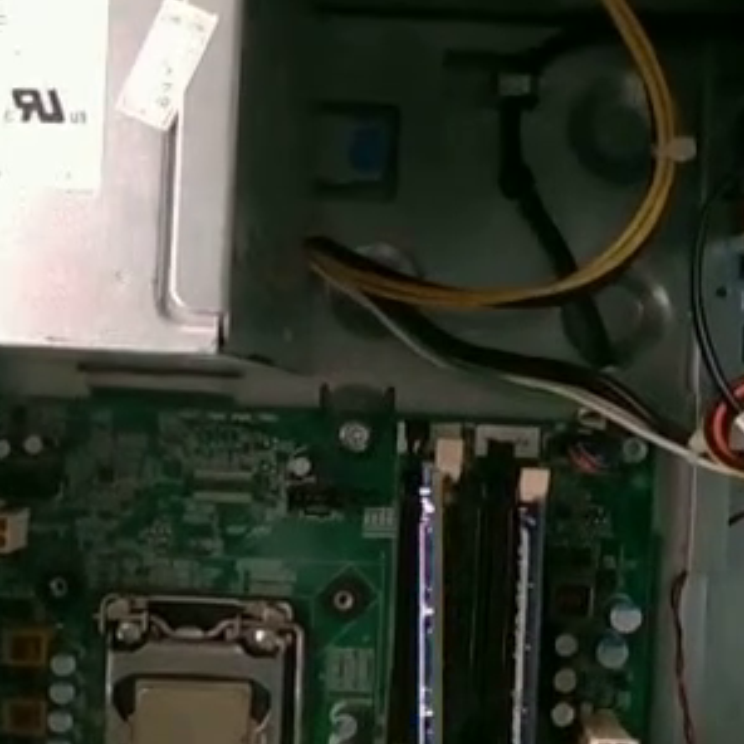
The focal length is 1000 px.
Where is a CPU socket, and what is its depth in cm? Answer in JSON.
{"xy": [204, 682], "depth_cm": 25.7}
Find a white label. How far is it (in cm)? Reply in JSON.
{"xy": [182, 28], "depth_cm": 12.0}
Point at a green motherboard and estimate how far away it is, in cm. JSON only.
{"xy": [76, 644], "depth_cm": 26.1}
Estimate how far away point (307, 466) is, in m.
0.26
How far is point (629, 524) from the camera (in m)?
0.26
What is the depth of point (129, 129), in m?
0.12
